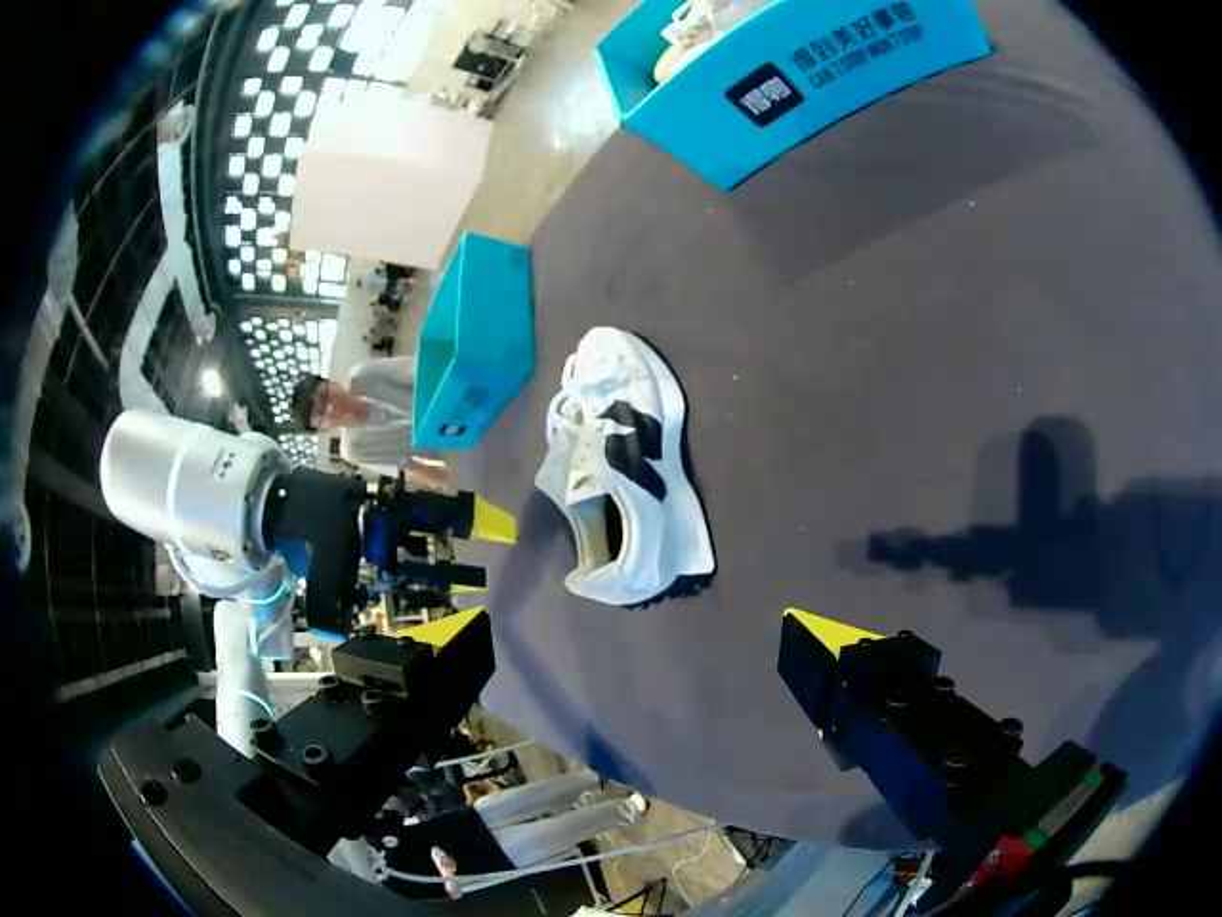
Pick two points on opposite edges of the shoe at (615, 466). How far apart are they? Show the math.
Actual span: about 13.6 cm
Endpoints: (535, 482), (680, 454)
Span in pixels = sqrt((680 - 535)^2 + (482 - 454)^2) = 148 px
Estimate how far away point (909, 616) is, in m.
0.215
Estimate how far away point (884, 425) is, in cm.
23.8
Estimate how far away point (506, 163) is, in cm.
345.9
